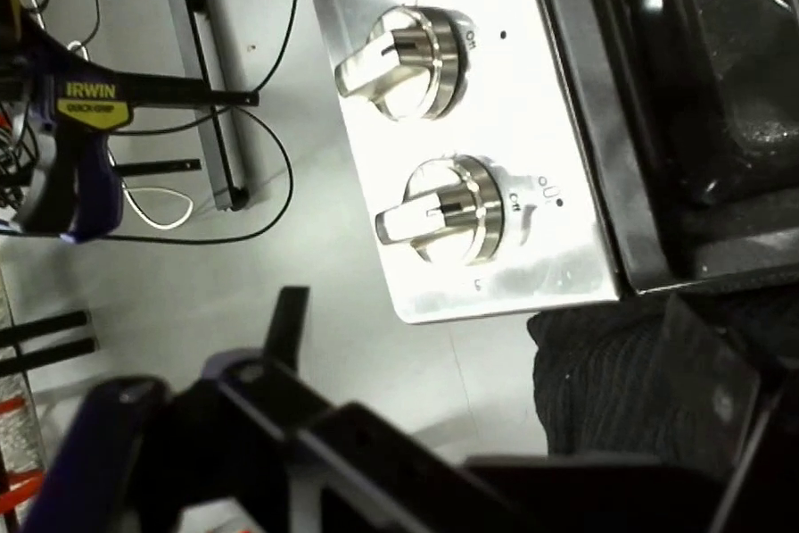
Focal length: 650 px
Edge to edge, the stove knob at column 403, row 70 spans 0.052 metres.
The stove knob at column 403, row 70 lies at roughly 0.271 metres from the camera.
